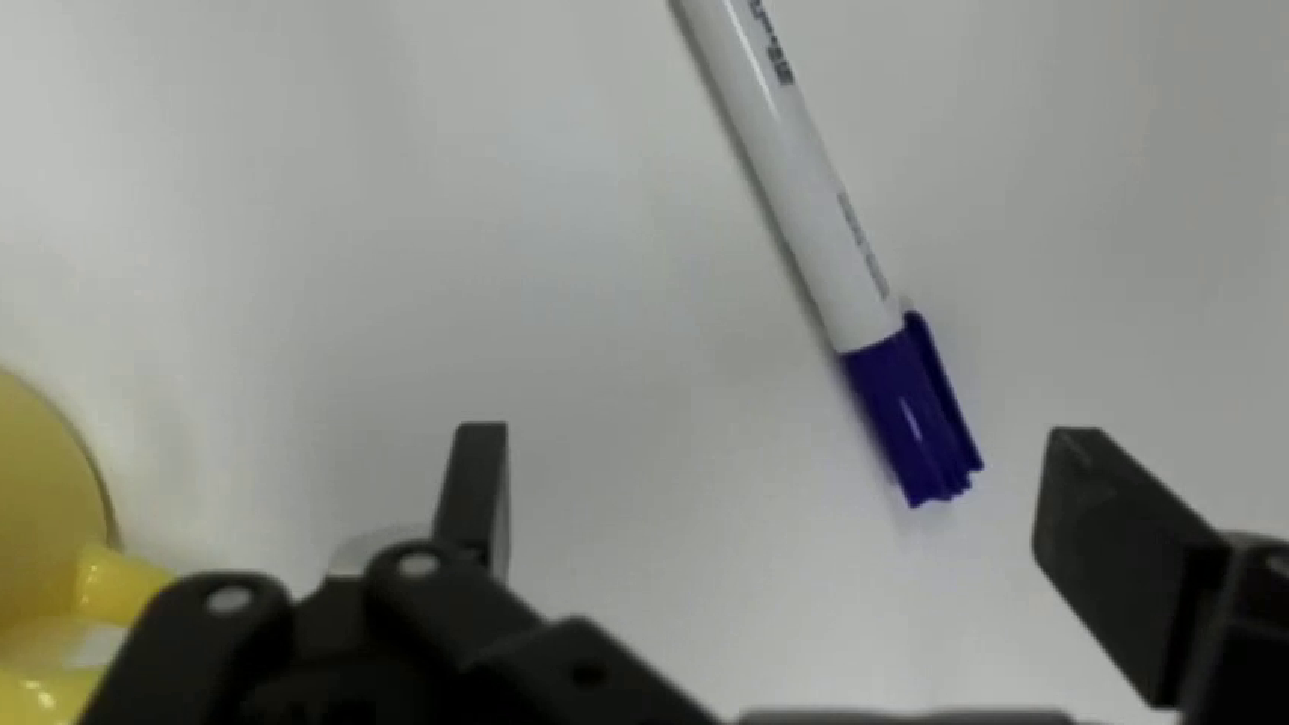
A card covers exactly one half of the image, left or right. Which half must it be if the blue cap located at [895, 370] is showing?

Left.

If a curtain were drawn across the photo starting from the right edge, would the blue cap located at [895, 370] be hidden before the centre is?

Yes.

